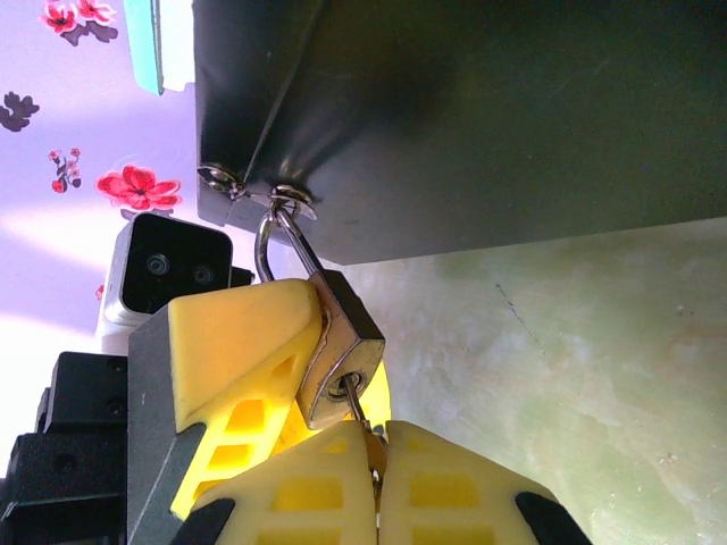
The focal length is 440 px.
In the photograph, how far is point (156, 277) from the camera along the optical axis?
0.167 meters

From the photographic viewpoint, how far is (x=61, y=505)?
0.117 metres

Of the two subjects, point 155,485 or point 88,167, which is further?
point 88,167

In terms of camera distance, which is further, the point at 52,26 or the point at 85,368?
the point at 52,26

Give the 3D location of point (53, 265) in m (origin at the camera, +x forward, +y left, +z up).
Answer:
(0.647, 0.462, 0.012)

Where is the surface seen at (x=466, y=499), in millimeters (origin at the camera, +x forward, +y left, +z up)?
(70, -16, -36)

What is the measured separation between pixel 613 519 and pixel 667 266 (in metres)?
0.069

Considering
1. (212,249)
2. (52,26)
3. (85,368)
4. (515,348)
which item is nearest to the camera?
(85,368)

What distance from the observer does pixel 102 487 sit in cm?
12.1

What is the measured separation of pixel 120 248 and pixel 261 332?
103mm

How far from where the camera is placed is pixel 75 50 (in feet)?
2.137

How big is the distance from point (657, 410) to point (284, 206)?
120mm

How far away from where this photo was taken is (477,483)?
0.067 meters

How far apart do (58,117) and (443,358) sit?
0.712 meters

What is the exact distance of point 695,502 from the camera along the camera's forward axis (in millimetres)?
99

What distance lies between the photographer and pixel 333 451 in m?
0.078

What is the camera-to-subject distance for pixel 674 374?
0.108 metres
